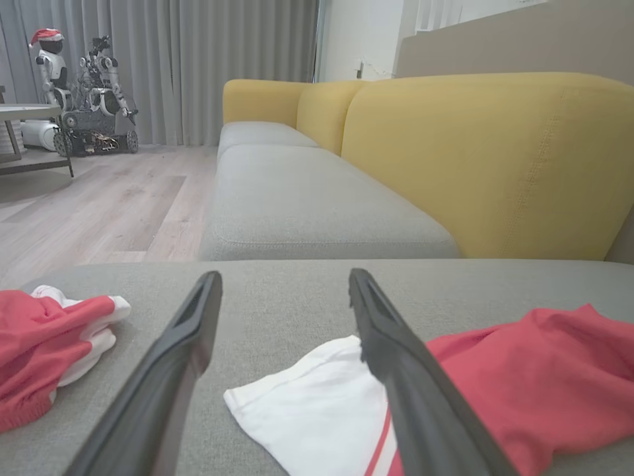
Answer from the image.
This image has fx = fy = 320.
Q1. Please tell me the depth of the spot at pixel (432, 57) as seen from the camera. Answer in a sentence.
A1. In camera coordinates, the spot at pixel (432, 57) has a depth of 58.8 inches.

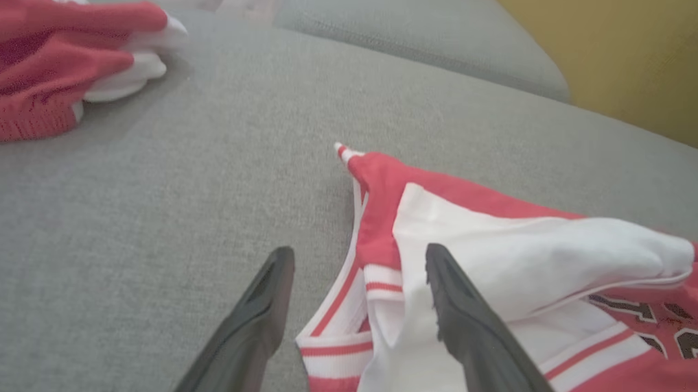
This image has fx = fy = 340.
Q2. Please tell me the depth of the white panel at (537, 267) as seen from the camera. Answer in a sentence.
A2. In camera coordinates, the white panel at (537, 267) has a depth of 5.5 inches.

